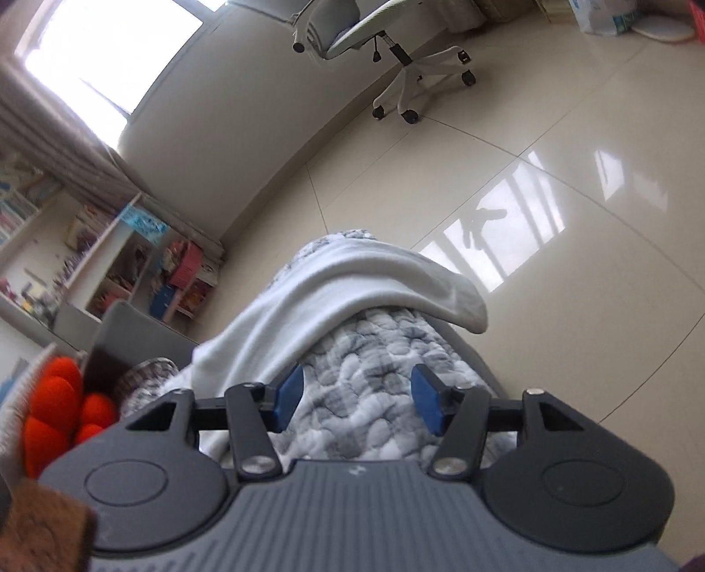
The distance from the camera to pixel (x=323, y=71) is 1.6 metres.
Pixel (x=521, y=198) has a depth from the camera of 0.6 metres.
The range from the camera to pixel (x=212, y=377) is 0.2 metres.
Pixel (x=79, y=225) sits 1.4 metres from the camera.
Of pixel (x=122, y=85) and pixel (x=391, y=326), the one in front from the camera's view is pixel (x=391, y=326).
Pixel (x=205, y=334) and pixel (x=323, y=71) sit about 1.6 metres from each other.
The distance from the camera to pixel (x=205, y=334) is 1.5 metres.
